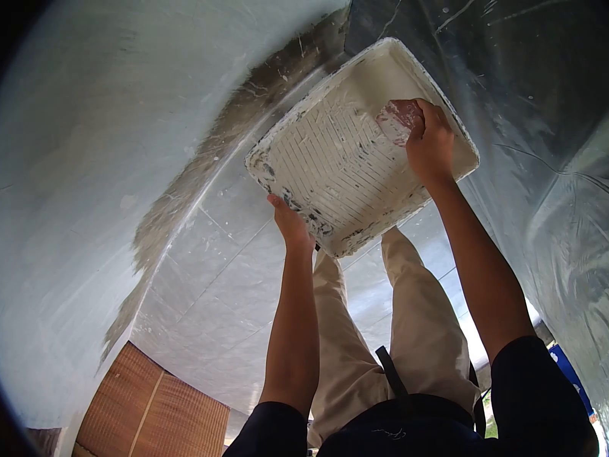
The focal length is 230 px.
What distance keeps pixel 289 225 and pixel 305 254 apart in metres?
0.060

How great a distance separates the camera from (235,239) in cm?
106.6

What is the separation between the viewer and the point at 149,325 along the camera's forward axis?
4.975ft

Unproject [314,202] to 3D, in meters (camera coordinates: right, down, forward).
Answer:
(0.019, -0.051, 0.454)

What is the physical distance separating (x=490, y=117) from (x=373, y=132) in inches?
10.16

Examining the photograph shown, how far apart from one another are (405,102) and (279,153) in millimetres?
241

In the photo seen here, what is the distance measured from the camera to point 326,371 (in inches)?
18.24

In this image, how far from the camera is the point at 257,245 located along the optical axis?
105.9 cm

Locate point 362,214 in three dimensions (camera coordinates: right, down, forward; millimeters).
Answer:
(115, -28, 455)

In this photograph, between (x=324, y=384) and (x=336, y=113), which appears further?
(x=324, y=384)

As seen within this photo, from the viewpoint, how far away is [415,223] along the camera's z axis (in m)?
0.921

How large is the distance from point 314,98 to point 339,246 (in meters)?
0.294

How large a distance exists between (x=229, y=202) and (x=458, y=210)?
0.909 meters

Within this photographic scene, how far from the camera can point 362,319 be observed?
1.215 meters

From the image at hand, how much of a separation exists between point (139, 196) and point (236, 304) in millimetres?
975

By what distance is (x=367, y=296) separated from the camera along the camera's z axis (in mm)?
1132

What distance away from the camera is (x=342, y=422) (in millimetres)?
340

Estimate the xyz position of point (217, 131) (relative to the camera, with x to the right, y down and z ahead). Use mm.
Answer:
(-233, -253, 547)

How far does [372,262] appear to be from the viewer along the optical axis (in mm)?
1032
